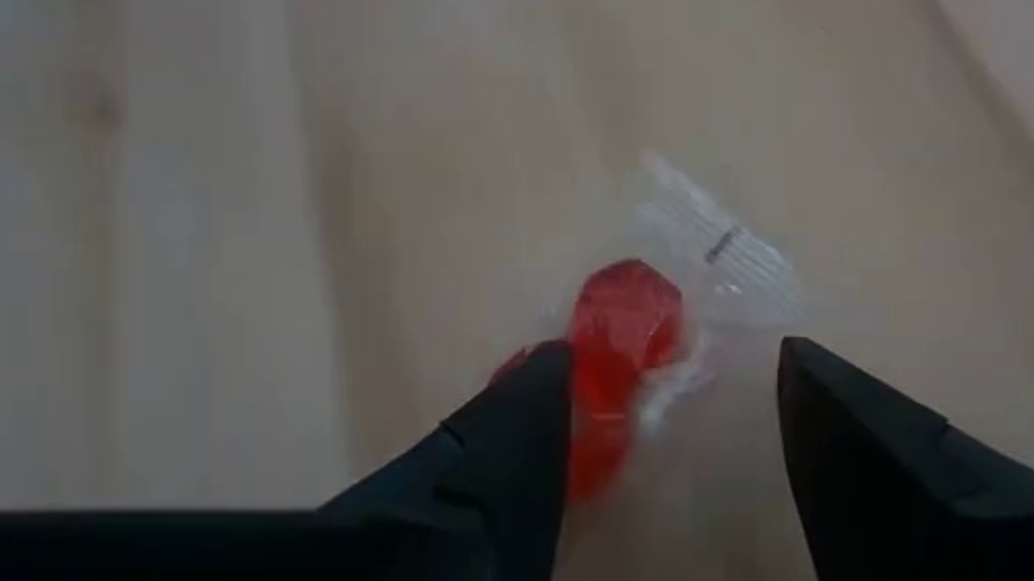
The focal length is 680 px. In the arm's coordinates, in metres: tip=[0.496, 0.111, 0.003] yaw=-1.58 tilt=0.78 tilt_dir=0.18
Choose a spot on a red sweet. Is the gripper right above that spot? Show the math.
Red sweet: pixel (623, 338)
Spot straight below the gripper: (666, 369)
Gap right in the image ~ -0.007 m
Gap up in the image ~ 0.005 m
Image right, in the arm's axes = (cos(yaw), sin(yaw)) = (cos(-1.58), sin(-1.58)) = (-0.009, -1.000)
Image up, in the arm's axes = (-sin(yaw), cos(yaw)) = (1.000, -0.009)
Move = gap right * image right + gap up * image up = -0.007 * (-0.009, -1.000) + 0.005 * (1.000, -0.009) = (0.005, 0.007) m
Target = tip + move = (0.496, 0.111) + (0.005, 0.007) = (0.501, 0.118) m
Length of the move = sqrt(0.005**2 + 0.007**2) = 0.009 m
Lined up (within 0.02 m)? 0.009 < 0.02, so yes
